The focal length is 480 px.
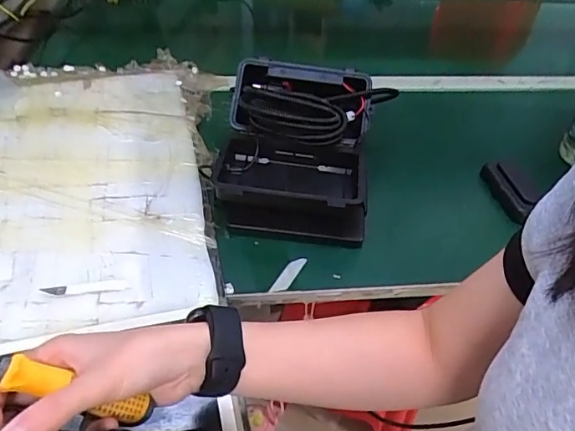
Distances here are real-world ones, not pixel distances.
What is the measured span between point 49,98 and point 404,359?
1.978 feet

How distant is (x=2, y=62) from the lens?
85.6 cm

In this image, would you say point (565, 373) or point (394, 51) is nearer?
point (565, 373)

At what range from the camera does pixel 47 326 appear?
0.45 m

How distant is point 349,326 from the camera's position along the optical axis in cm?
39.0

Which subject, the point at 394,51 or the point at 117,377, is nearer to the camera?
the point at 117,377

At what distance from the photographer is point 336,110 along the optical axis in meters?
0.59

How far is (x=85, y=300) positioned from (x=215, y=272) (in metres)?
0.13

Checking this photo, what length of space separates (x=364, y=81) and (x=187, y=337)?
1.327 feet

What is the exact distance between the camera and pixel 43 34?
104.0 cm

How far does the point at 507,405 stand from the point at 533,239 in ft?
0.35

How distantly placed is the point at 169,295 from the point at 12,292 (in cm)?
14.9

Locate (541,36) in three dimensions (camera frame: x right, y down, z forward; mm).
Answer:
(706, -499, 1298)

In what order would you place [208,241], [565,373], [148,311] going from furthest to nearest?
[208,241] → [148,311] → [565,373]

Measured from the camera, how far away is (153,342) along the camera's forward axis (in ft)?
1.05

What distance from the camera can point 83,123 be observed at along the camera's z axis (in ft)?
2.15

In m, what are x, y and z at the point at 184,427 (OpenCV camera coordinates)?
(-0.086, 0.176, 0.399)

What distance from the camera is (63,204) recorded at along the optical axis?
0.55 m

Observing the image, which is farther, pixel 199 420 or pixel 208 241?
pixel 208 241

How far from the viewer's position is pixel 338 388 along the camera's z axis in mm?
366

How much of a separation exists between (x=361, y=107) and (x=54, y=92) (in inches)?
17.38

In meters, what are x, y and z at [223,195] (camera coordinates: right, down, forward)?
(-0.071, -0.023, 0.534)

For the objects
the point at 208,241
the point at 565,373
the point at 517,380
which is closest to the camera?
the point at 565,373
